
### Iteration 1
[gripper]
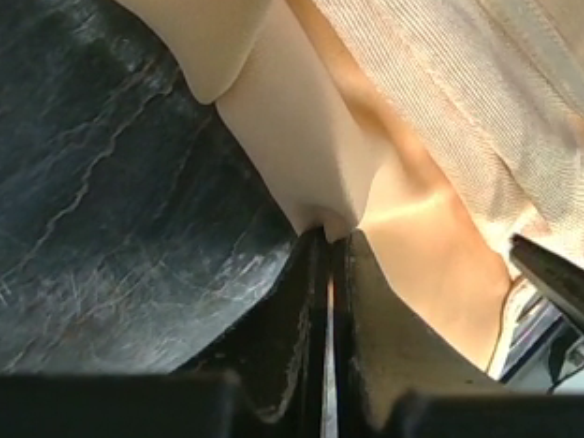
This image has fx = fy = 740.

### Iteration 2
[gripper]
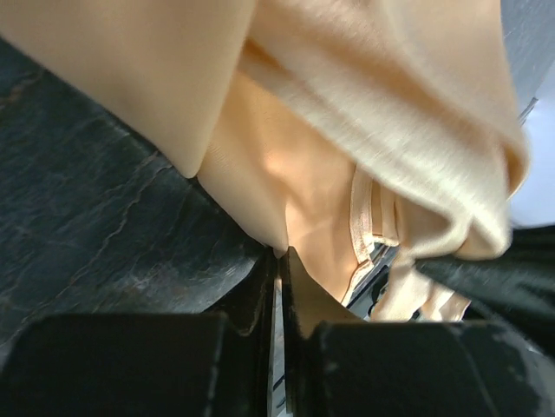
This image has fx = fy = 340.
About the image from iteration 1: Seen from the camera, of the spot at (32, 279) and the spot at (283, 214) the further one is the spot at (283, 214).

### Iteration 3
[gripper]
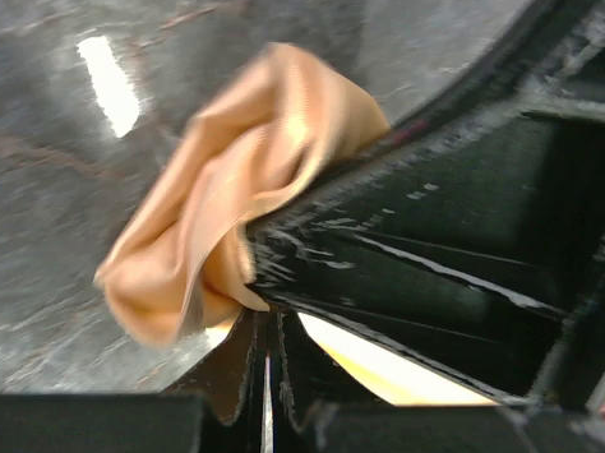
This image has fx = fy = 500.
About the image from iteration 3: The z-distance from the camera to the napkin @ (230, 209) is 0.119m.
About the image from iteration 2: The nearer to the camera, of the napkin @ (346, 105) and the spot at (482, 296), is the napkin @ (346, 105).
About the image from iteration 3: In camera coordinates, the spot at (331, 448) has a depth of 0.032m.
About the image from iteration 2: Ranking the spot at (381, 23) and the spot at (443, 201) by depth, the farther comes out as the spot at (443, 201).
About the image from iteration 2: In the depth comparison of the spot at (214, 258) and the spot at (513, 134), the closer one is the spot at (513, 134).
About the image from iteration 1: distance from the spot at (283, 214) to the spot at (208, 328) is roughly 0.028m
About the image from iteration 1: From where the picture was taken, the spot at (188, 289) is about 0.138m away.
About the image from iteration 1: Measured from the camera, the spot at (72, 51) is 0.090m away.
